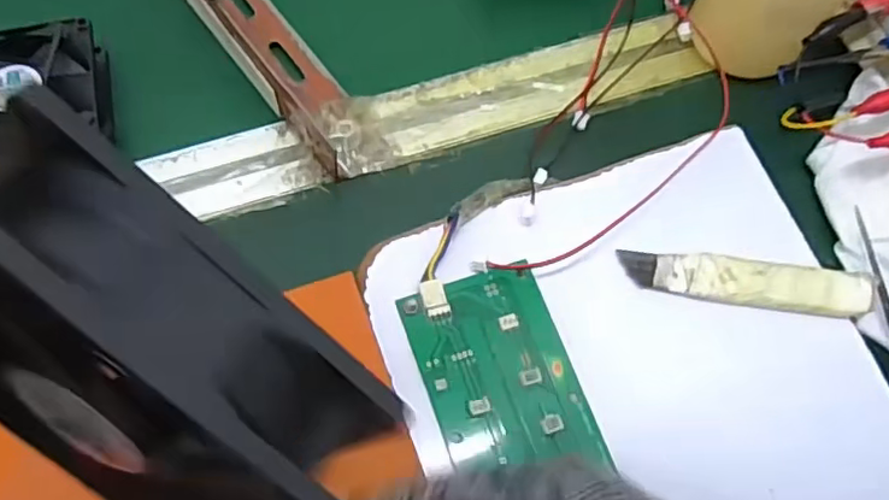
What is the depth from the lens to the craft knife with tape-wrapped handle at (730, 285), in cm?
32.0
